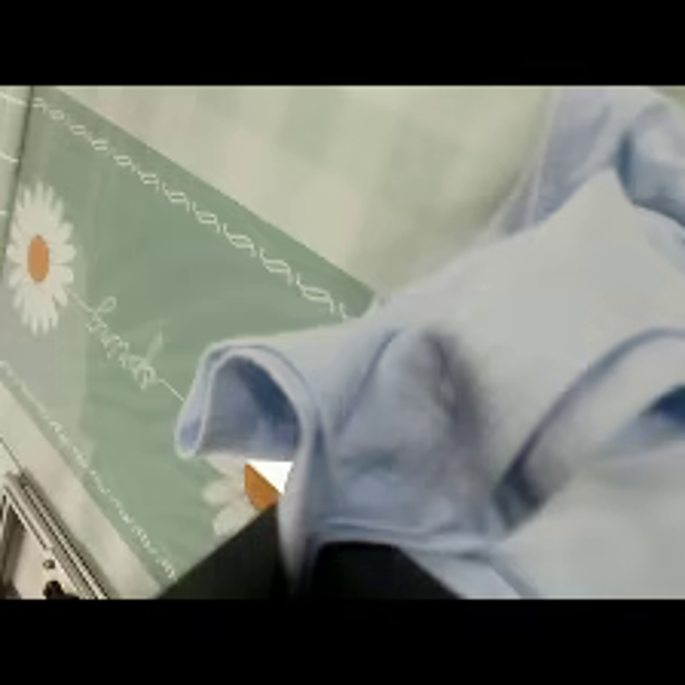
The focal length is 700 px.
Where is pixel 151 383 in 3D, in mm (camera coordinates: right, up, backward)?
(-108, -2, -517)

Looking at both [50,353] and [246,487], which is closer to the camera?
[246,487]

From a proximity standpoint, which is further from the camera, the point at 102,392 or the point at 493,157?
the point at 102,392

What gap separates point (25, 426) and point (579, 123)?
0.564 m

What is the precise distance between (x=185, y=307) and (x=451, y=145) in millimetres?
223

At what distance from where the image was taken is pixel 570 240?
0.915 ft

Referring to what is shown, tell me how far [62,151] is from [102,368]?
192 millimetres

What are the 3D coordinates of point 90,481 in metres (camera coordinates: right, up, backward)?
(-0.174, -0.085, -0.590)

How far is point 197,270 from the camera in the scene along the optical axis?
471mm

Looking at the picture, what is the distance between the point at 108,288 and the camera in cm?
55.5

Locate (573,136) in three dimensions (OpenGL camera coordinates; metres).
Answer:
(0.111, 0.099, -0.283)

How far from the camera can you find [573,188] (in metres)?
0.284

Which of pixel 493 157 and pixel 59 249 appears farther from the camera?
pixel 59 249

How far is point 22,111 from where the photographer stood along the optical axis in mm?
641

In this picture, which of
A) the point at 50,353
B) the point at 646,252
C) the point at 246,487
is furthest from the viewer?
the point at 50,353

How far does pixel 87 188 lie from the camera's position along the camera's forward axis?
0.570 metres

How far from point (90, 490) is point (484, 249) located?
1.348ft

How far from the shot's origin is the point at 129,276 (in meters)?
0.531

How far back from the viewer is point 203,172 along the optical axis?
1.517 feet

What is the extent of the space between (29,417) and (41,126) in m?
0.266

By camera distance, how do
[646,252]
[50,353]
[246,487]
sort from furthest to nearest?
[50,353], [246,487], [646,252]

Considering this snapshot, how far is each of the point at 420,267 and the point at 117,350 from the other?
0.948 ft

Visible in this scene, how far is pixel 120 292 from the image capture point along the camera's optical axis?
0.542m
